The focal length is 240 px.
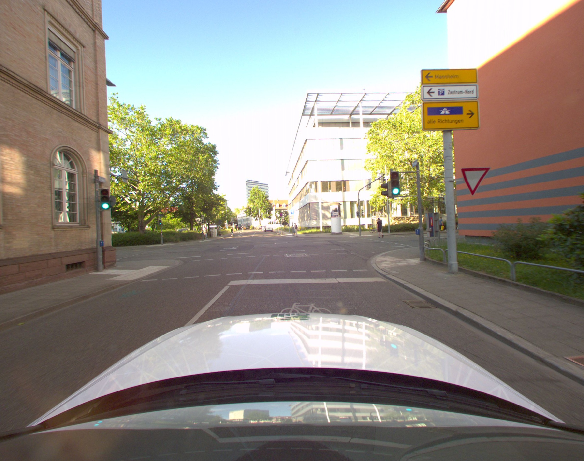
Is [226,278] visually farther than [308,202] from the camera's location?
No

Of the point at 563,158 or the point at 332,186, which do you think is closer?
the point at 563,158

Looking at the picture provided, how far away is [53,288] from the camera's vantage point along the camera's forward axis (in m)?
6.55

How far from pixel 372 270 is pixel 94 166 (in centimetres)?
1145

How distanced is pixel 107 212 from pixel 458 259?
13221 mm

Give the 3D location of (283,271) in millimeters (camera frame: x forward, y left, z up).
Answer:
(7907, 293, -1319)

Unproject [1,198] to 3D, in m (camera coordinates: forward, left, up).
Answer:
(6.09, 7.64, 0.83)

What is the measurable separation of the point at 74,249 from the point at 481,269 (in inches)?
502

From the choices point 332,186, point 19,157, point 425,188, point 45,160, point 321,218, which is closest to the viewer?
point 19,157

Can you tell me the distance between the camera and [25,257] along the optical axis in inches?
263

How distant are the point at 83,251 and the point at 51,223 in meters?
1.60

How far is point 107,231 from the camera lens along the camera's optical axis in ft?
33.0

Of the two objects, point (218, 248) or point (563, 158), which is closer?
point (563, 158)

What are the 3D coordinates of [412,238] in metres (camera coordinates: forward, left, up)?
(19.21, -9.53, -0.62)

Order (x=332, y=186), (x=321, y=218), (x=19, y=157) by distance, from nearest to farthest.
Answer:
(x=19, y=157), (x=321, y=218), (x=332, y=186)

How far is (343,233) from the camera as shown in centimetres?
3288

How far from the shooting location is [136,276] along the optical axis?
28.4ft

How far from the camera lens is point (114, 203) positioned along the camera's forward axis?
933 cm

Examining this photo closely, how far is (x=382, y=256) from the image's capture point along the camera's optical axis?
10.5 meters

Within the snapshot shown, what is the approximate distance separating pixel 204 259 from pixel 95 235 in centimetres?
447

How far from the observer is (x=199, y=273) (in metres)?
8.39

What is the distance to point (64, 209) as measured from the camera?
27.1 ft

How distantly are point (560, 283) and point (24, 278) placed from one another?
1257cm
